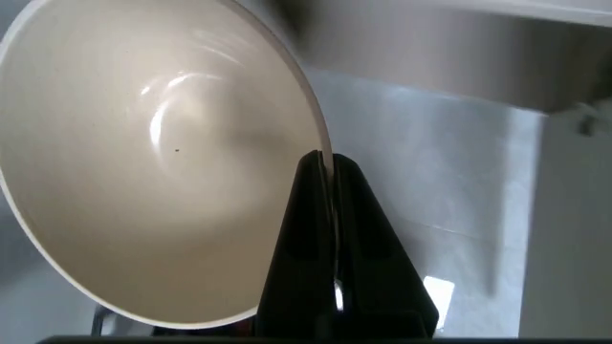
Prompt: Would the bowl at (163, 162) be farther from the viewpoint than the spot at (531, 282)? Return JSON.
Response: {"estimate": false}

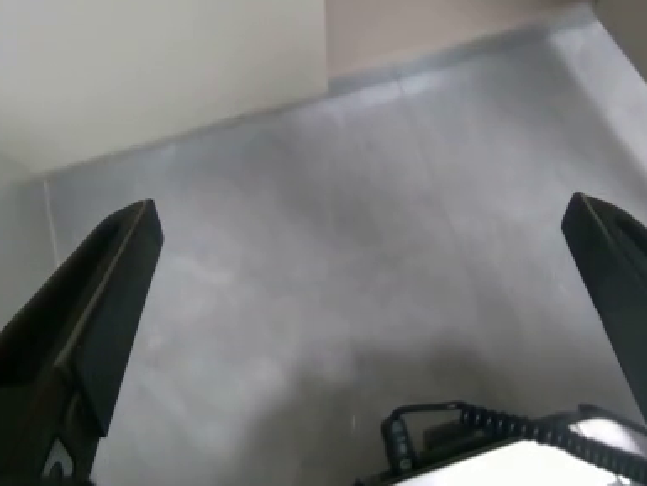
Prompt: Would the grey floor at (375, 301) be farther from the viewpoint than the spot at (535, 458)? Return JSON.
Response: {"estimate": true}

